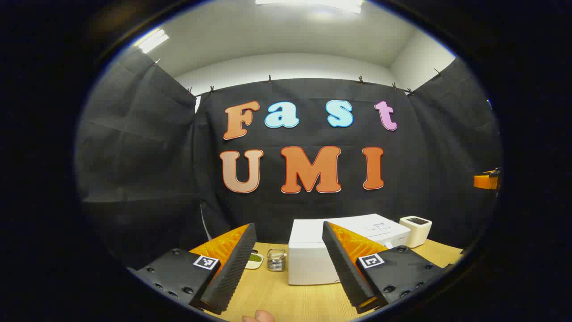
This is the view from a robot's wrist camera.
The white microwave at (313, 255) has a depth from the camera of 33.3 centimeters.
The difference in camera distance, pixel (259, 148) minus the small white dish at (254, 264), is 39.0 centimeters.
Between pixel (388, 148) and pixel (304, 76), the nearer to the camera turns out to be pixel (388, 148).
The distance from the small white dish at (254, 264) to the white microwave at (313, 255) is 36.7 centimeters.
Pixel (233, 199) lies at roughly 90.6 centimeters from the camera.
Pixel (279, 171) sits 85.3 centimeters from the camera.
